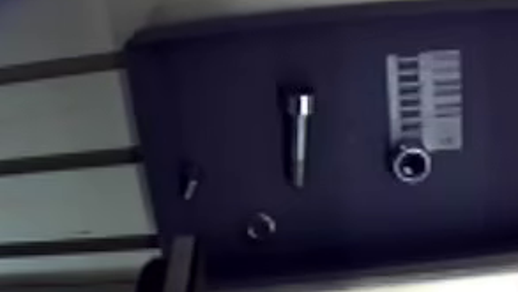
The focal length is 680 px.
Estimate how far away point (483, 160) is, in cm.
32.8
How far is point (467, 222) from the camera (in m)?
0.342
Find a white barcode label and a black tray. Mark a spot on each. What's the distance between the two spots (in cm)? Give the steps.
White barcode label: at (421, 73), depth ≈ 31.3 cm
Black tray: at (211, 71), depth ≈ 31.8 cm
Difference across the image ≈ 10.0 cm
Depth difference = 31.8 − 31.3 = 0.5 cm
Total distance = √(difference across the image² + depth difference²) = √(10.0² + 0.5²) = 10.0 cm
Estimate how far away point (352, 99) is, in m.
0.319
